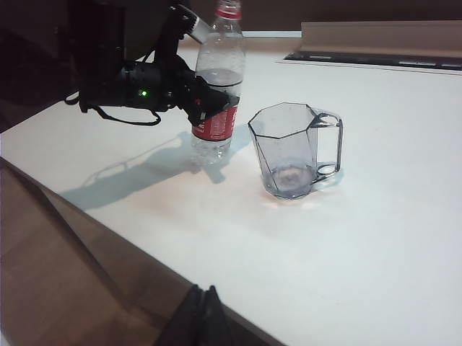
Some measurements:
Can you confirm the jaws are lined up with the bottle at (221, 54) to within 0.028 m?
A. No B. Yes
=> B.
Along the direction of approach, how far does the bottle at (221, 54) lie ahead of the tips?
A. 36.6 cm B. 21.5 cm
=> A.
